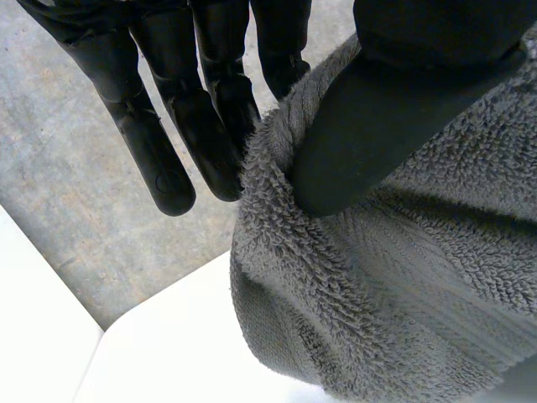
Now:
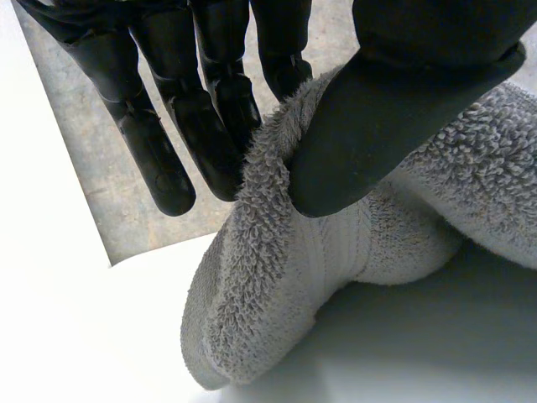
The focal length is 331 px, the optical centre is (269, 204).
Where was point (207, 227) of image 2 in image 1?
[188, 265]
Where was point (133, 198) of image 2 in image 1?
[106, 258]
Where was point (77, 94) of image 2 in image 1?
[17, 172]
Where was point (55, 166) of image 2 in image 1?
[16, 255]
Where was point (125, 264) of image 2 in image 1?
[118, 324]
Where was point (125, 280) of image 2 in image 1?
[122, 349]
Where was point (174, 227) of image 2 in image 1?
[155, 274]
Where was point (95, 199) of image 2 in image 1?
[67, 270]
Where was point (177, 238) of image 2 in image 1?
[162, 284]
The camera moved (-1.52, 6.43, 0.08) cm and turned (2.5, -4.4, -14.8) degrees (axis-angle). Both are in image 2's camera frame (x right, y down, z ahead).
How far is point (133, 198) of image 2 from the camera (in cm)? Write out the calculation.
In image 1: (106, 258)
Lens distortion: small
With the camera's turn undone = (106, 258) rotated by (-2.5, 4.4, 14.8) degrees = (126, 232)
Shift in y = 232 − 198 = 34 px
Pixels from centre = 232 − 204 = 28 px
Depth = (focal length × move down − pixels from centre × move ahead) / shift = (331 × 6.43 − 28 × 0.08) / 34 = (2128.33 − 2.24) / 34 = 2126.09 / 34 = 62.5 cm
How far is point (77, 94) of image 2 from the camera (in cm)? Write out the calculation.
In image 1: (17, 172)
Lens distortion: small
With the camera's turn undone = (17, 172) rotated by (-2.5, 4.4, 14.8) degrees = (70, 131)
Shift in y = 131 − 94 = 37 px
Pixels from centre = 131 − 204 = -73 px
Depth = (focal length × move down − pixels from centre × move ahead) / shift = (331 × 6.43 − (-73) × 0.08) / 37 = (2128.33 − (-5.84)) / 37 = 2134.17 / 37 = 57.7 cm
